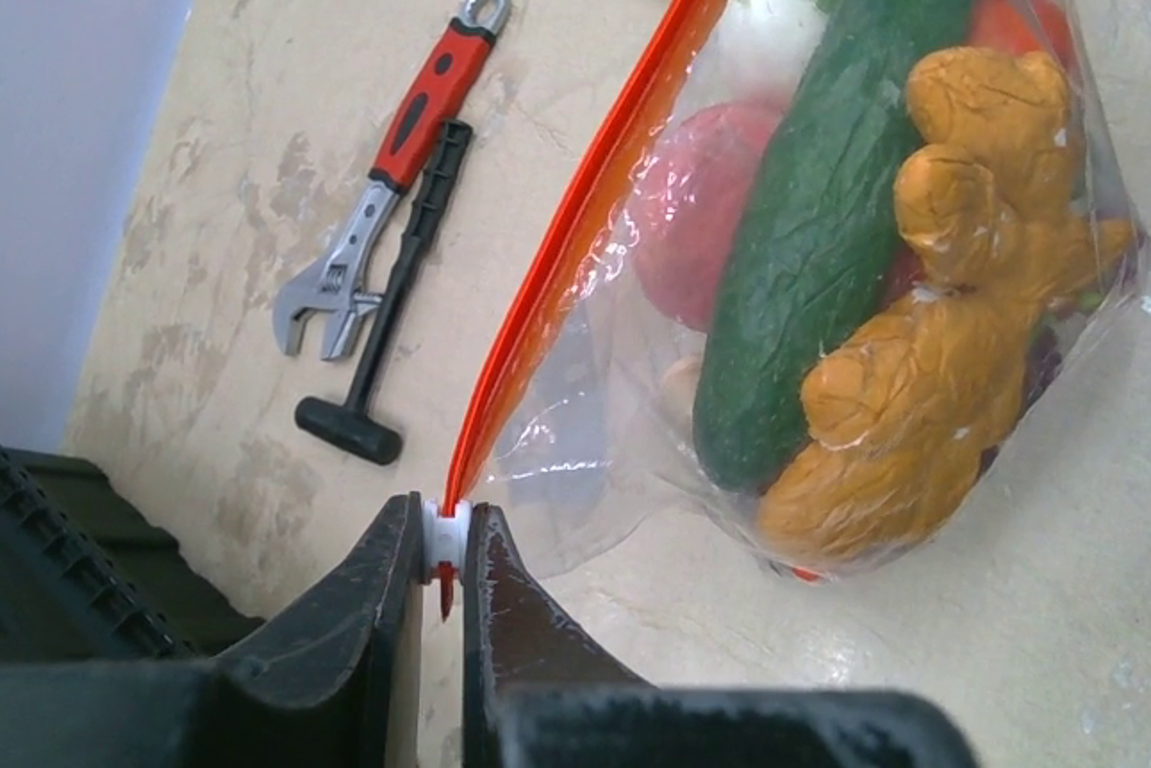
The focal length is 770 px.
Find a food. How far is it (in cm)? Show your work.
Position in the image: (916, 393)
Edge pixels: (882, 551), (1055, 63)
Span in the image = sqrt((1055 - 882)**2 + (551 - 63)**2) = 518 px
True span ~ 12.6 cm
Distance from the camera = focal length * true span / span in the image = 770 * 12.6 / 518 = 18.7 cm
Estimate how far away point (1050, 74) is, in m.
0.179
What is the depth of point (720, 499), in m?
0.215
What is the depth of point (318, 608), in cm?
9.1
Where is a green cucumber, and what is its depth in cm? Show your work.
Position in the image: (816, 234)
Edge pixels: (754, 189), (898, 238)
Span in the image = sqrt((898 - 754)**2 + (238 - 189)**2) = 152 px
True span ~ 3.6 cm
Distance from the camera = focal length * true span / span in the image = 770 * 3.6 / 152 = 18.2 cm
